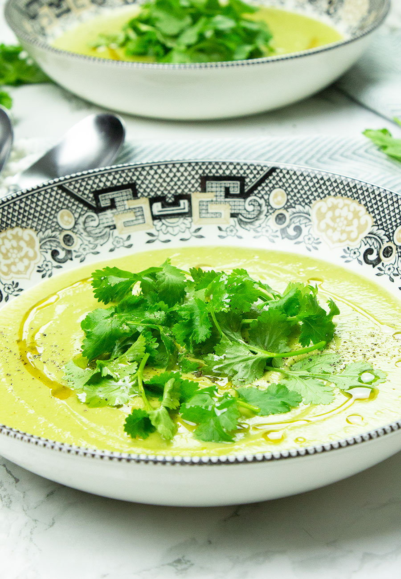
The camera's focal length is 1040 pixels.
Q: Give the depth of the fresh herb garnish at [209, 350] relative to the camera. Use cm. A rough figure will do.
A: 46
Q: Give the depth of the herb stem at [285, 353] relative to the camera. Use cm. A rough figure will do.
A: 45
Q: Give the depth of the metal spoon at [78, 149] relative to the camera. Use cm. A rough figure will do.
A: 65
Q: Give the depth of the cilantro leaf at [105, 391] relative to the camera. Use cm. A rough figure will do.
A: 44
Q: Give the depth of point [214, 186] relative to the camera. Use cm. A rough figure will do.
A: 56
